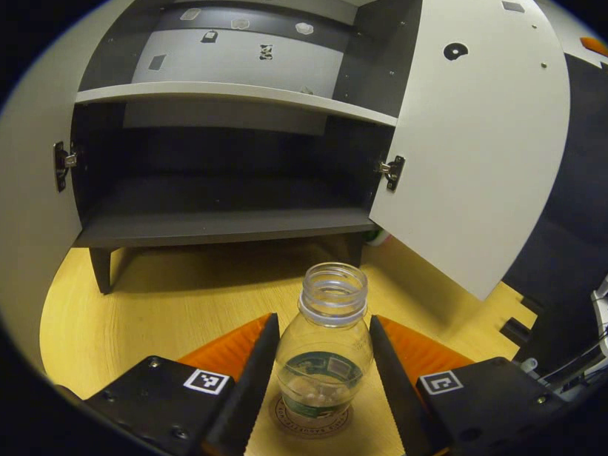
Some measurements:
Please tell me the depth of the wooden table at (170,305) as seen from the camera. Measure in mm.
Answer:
295 millimeters, roughly.
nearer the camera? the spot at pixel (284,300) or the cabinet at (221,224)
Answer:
The closer one is the cabinet at (221,224).
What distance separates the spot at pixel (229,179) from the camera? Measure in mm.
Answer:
I'd estimate 441 millimeters.
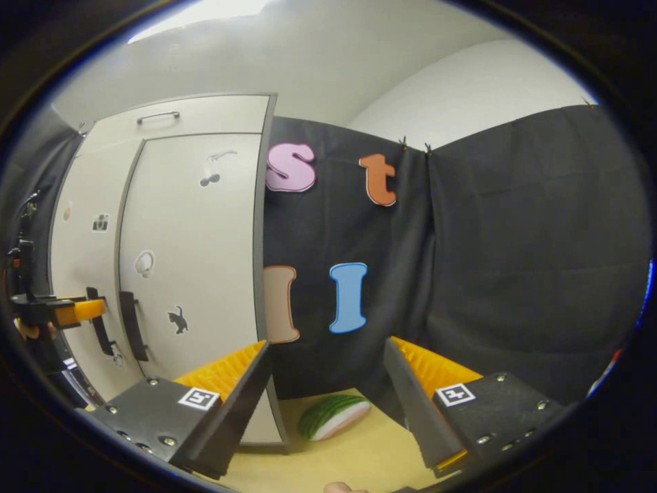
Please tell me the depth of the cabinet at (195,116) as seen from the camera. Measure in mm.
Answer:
322 millimeters, roughly.
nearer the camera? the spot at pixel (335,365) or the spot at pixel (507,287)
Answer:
The closer one is the spot at pixel (507,287).
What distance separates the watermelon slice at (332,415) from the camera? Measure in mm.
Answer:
I'd estimate 551 millimeters.
